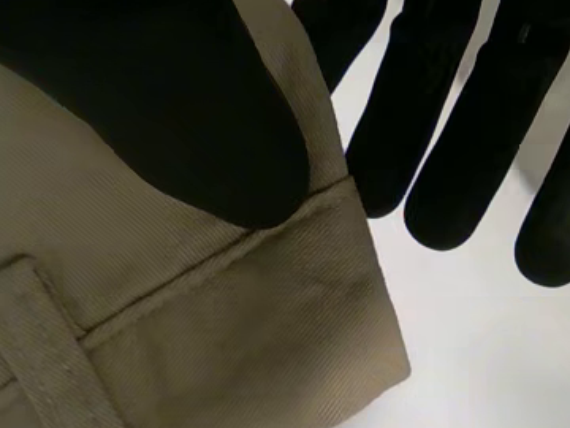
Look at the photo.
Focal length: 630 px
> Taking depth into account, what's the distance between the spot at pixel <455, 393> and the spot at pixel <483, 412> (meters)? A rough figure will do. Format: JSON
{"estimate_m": 0.03}
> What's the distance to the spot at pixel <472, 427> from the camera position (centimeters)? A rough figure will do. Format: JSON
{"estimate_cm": 35}
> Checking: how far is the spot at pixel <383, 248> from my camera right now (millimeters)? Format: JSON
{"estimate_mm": 406}
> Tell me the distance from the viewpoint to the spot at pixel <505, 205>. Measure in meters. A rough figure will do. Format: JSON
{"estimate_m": 0.61}
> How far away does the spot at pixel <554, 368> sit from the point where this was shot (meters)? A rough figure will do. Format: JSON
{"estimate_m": 0.47}
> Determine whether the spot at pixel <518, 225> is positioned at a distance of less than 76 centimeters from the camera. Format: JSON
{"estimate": true}
